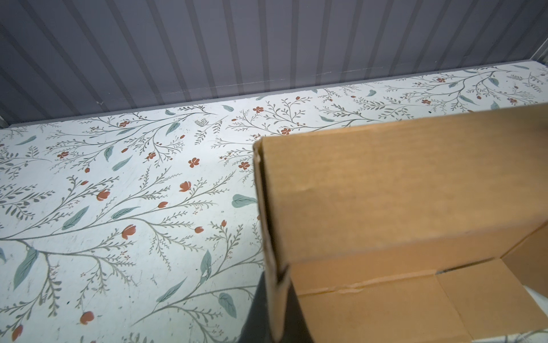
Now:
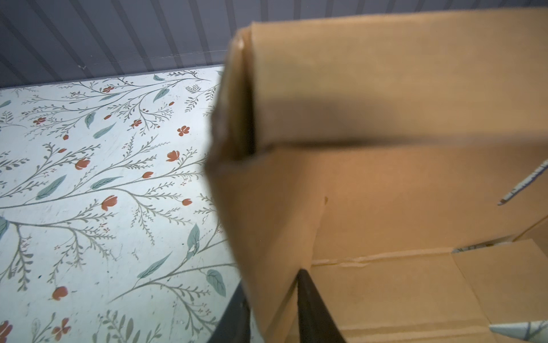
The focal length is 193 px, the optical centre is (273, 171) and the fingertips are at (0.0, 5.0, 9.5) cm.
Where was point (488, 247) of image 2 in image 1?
[467, 267]
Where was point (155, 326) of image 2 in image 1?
out of view
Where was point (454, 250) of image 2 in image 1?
[437, 271]
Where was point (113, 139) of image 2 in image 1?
[130, 172]
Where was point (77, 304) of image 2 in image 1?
[103, 327]
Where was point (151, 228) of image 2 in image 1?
[167, 255]
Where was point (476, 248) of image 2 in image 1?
[457, 269]
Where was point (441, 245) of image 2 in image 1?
[425, 268]
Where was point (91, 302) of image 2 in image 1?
[116, 326]
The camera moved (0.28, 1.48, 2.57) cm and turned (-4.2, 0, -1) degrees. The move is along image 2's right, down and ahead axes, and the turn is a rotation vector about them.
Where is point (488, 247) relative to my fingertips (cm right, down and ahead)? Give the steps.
Same point in image 1: (467, 267)
Lens distortion: small
Corrected for the turn = (467, 267) rotated by (4.2, 0, 1) degrees = (459, 253)
Shift in x = 459 - 488 = -29 px
Pixels from centre = 459 - 273 = 186 px
Depth = (focal length × move right - pixels from centre × move ahead) / shift = (193 × 0.28 - 186 × 2.57) / (-29) = (54.04 - 478.02) / (-29) = -423.98 / (-29) = 14.6 cm
Right of the camera ≈ 16.4 cm
Down from the camera ≈ 5.4 cm
From the fingertips = (right, down, depth) - fingertips = (16.4, 5.4, 14.6) - (0.0, 5.0, 9.5) = (16.4, 0.4, 5.1) cm
Would the fingertips close on that exact spot? no
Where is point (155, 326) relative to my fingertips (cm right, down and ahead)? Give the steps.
Same point in image 1: out of view, so can't triangulate
Depth ≈ 13.9 cm
Right of the camera ≈ -8.5 cm
Down from the camera ≈ 10.5 cm
From the fingertips = (right, down, depth) - fingertips = (-8.5, 10.5, 13.9) - (0.0, 5.0, 9.5) = (-8.5, 5.5, 4.4) cm
Would the fingertips close on that exact spot? no
